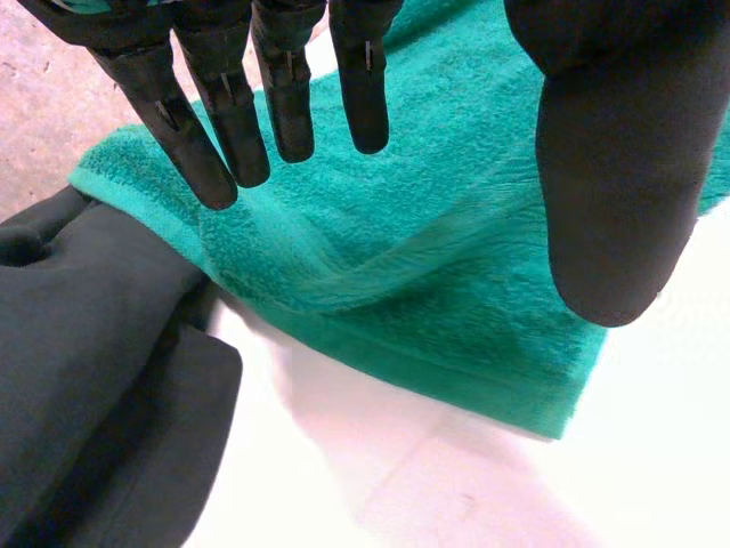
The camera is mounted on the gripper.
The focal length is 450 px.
> is point x=35, y=42 closer than 40 in to the camera
(Y/N)
Y
> What's the distance between point x=197, y=393 and point x=187, y=337?
around 1.2 in
> How far is point x=56, y=231 from where the picture was taken?
around 10.9 in
> From where the camera stands, is point x=72, y=240 or point x=98, y=353 closer?
point x=98, y=353
> Estimate depth: point x=187, y=337.
around 9.2 in
> 4.3 in: is point x=197, y=393 farther than that from the camera? (Y/N)
Y
> Depth reading at point x=45, y=289?
around 7.1 in
